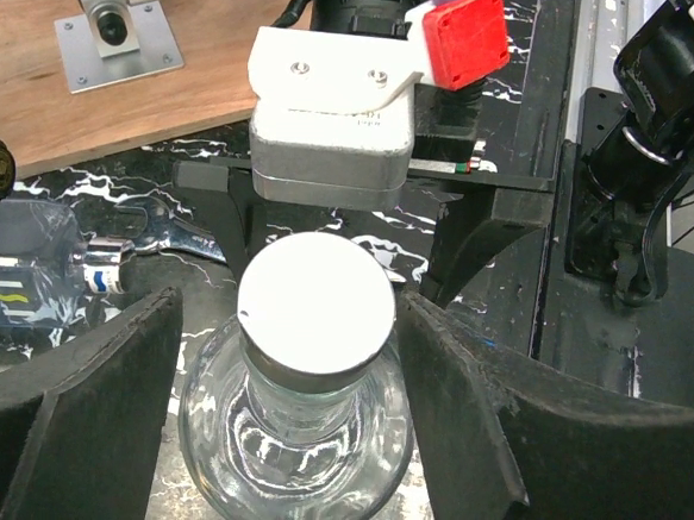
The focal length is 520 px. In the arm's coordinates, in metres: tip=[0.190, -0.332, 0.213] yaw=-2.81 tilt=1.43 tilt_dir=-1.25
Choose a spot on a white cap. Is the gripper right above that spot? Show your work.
White cap: at (316, 296)
Where the gripper would land: (287, 300)
Error right in the picture ≈ 0.005 m
Error up in the picture ≈ -0.016 m
Picture right, in the arm's axes = (cos(yaw), sin(yaw)) = (cos(-2.81), sin(-2.81)) = (-0.946, -0.326)
Picture up, in the arm's axes = (-sin(yaw), cos(yaw)) = (0.326, -0.946)
Move = error right × picture right + error up × picture up = 0.005 × (-0.946, -0.326) + (-0.016) × (0.326, -0.946) = (-0.010, 0.014) m
Goal = tip + move = (0.190, -0.332) + (-0.010, 0.014) = (0.180, -0.318) m
Length of the move = √((-0.010)² + 0.014²) = 0.017 m
Lined up (within 0.02 m)? 0.017 < 0.02, so yes
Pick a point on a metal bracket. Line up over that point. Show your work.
Metal bracket: at (117, 20)
Where the gripper would land: (287, 300)
Error right in the picture ≈ -0.138 m
Error up in the picture ≈ 0.311 m
Picture right, in the arm's axes = (cos(yaw), sin(yaw)) = (cos(-2.81), sin(-2.81)) = (-0.946, -0.326)
Picture up, in the arm's axes = (-sin(yaw), cos(yaw)) = (0.326, -0.946)
Move = error right × picture right + error up × picture up = -0.138 × (-0.946, -0.326) + 0.311 × (0.326, -0.946) = (0.232, -0.249) m
Goal = tip + move = (0.190, -0.332) + (0.232, -0.249) = (0.422, -0.581) m
Length of the move = √(0.232² + (-0.249)²) = 0.340 m
Lined up before moving (within 0.02 m)? 0.340 ≥ 0.02, so no
